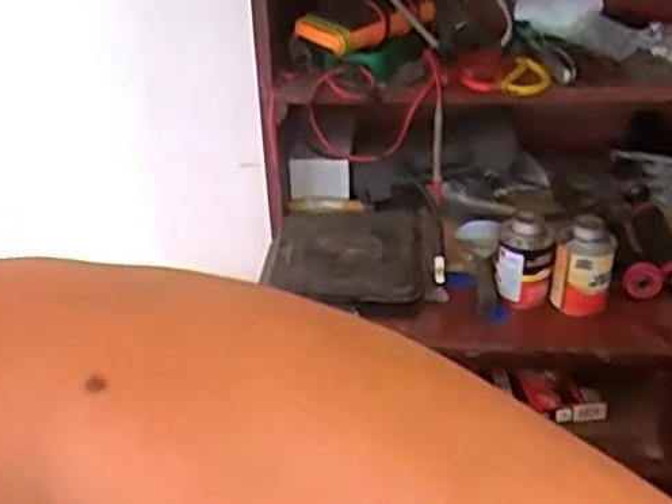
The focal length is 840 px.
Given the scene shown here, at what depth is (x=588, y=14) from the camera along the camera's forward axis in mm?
1203

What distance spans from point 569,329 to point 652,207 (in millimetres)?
220

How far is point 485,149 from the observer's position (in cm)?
110.1

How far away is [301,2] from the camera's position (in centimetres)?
109.9

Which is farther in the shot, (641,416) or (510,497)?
(641,416)

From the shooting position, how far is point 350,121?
1303mm

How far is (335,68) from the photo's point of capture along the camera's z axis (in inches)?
40.76

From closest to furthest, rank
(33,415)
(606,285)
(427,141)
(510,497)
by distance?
1. (33,415)
2. (510,497)
3. (606,285)
4. (427,141)

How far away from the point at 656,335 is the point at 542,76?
1.164ft

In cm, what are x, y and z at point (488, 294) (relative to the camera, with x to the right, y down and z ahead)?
(18.5, 5.2, 102.5)

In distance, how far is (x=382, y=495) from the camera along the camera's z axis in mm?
191

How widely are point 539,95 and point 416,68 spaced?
0.156 meters

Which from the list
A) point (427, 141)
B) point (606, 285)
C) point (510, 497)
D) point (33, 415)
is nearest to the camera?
point (33, 415)

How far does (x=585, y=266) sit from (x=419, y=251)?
0.661ft

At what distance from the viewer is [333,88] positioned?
3.407ft

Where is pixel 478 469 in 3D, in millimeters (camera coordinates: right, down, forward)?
(34, 52, 200)

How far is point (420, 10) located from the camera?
110.4cm

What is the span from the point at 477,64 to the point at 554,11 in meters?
0.189

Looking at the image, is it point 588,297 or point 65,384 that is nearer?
point 65,384

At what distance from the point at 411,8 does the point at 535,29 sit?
0.222m

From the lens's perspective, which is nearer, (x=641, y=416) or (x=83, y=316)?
(x=83, y=316)

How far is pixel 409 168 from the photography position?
3.683 ft

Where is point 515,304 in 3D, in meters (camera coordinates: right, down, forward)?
(0.214, 0.062, 1.012)
